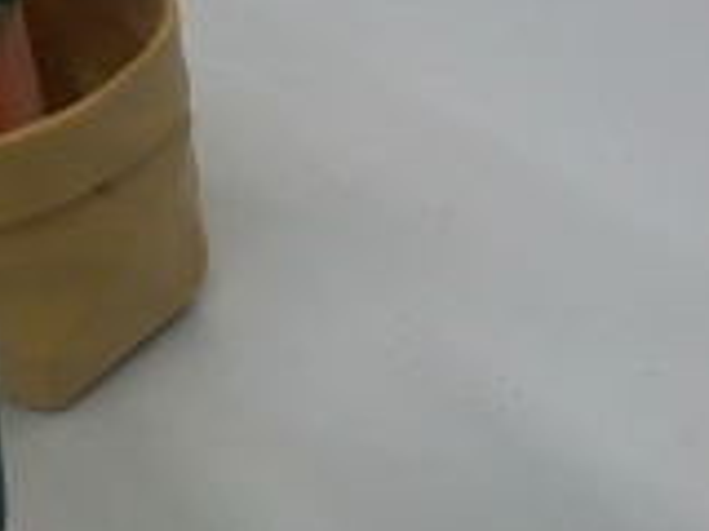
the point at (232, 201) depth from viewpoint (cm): 24
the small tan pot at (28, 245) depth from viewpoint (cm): 16
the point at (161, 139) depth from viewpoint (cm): 17
